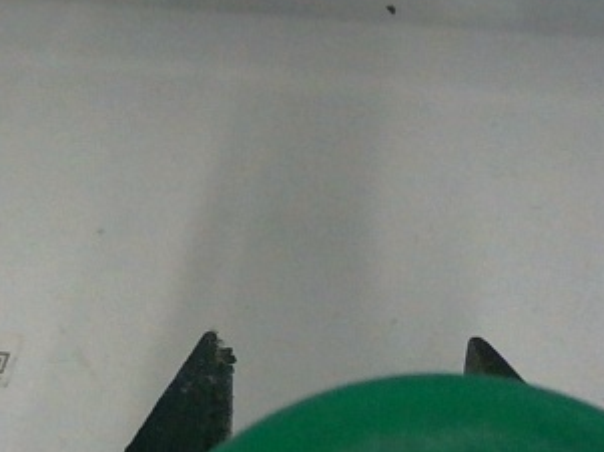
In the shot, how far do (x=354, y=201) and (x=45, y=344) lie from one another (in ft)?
0.42

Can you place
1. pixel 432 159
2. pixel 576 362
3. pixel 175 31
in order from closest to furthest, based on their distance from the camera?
pixel 576 362 → pixel 432 159 → pixel 175 31

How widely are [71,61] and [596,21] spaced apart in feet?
0.81

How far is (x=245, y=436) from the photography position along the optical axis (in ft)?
0.27

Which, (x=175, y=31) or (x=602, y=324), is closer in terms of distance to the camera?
(x=602, y=324)

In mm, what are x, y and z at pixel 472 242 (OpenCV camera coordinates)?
(63, 5, 302)

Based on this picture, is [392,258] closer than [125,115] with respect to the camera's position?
Yes

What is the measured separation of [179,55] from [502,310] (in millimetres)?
189

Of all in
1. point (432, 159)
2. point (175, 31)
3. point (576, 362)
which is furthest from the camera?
point (175, 31)

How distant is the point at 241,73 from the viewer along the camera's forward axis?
36.2cm

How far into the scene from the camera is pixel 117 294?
0.29 metres

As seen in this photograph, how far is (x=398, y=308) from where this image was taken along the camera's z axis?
287 millimetres

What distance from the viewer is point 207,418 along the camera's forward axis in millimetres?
81

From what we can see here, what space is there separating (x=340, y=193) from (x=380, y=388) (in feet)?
0.81

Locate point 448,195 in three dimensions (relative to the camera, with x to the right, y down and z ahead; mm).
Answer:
(57, -12, 315)

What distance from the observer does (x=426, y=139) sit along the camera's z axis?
1.093 feet

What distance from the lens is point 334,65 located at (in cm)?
36.2

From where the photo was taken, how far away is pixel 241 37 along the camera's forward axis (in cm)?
37.7

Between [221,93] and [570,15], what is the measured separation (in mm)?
169

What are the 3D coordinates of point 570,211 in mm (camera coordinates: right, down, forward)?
(102, -6, 309)

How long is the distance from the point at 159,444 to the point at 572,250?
247mm

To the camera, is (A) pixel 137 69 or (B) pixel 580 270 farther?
(A) pixel 137 69

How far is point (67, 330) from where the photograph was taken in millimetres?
287
